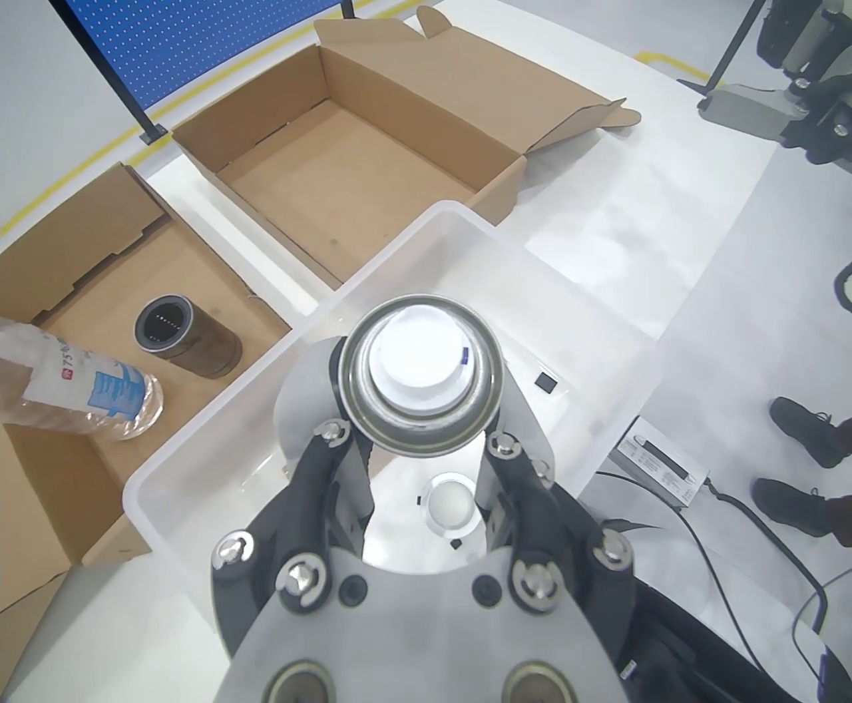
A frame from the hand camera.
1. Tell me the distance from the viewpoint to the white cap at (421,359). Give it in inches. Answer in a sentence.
The white cap at (421,359) is at a depth of 3.4 inches.
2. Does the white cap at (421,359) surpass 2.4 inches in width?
No
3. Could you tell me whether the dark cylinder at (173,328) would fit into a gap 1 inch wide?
No
